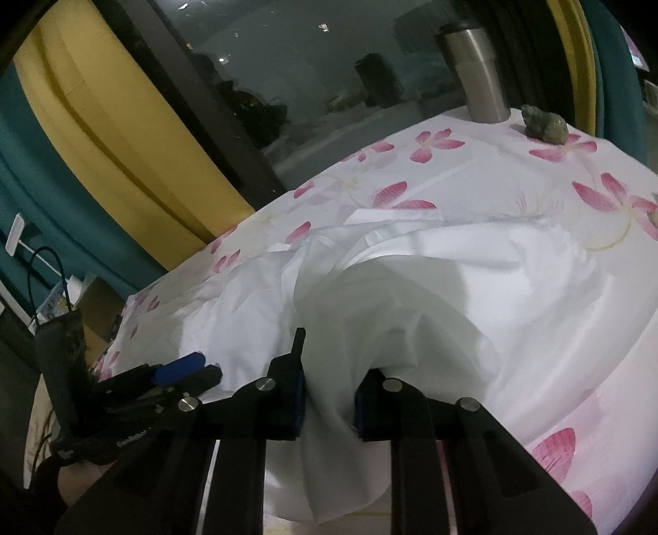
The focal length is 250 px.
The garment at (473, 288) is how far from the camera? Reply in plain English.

That's 12.0 cm.

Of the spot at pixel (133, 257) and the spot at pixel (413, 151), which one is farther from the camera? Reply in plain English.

The spot at pixel (133, 257), I'd say.

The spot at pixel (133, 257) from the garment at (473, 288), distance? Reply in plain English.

Around 62.8 cm, point to point.

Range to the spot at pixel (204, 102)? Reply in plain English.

About 35.2 cm from the camera.

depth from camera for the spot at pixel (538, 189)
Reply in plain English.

Somewhere near 15.2 cm.

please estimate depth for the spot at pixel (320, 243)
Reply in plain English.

About 19.3 cm from the camera.

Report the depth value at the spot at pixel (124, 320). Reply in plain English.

Roughly 48.5 cm from the viewpoint.

